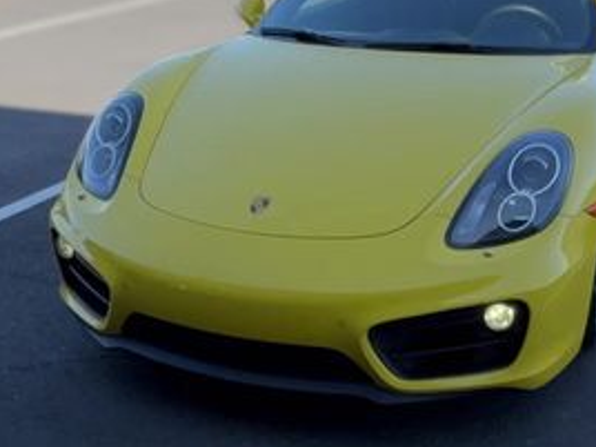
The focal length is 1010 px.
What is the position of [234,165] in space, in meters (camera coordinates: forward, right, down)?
(3.27, -0.20, -0.19)

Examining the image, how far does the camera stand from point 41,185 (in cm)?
550

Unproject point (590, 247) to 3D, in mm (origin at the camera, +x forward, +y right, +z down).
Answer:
(3096, 906, 76)

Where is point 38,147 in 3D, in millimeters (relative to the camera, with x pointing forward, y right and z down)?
(6196, -1548, -460)

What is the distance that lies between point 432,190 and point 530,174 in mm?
322

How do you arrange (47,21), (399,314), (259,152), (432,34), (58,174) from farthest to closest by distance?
(47,21)
(58,174)
(432,34)
(259,152)
(399,314)

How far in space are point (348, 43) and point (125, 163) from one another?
112 cm

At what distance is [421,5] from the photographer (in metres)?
4.20

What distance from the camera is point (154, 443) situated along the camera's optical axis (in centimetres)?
314

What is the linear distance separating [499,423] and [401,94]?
1157mm

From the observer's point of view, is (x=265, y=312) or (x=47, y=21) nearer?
(x=265, y=312)

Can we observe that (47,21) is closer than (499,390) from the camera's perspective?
No

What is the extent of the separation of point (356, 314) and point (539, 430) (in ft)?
2.59

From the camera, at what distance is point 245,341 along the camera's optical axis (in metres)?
2.92

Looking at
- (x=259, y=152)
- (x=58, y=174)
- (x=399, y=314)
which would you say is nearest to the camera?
(x=399, y=314)

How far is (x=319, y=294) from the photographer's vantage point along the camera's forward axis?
2793mm

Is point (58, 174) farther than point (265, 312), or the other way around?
point (58, 174)

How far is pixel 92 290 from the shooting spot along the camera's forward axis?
10.8 feet

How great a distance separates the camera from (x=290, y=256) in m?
2.91

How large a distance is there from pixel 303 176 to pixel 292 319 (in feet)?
1.78

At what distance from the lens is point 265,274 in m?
2.86

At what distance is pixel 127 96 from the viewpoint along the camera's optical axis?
12.5 feet

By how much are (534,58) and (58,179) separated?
2.89 meters
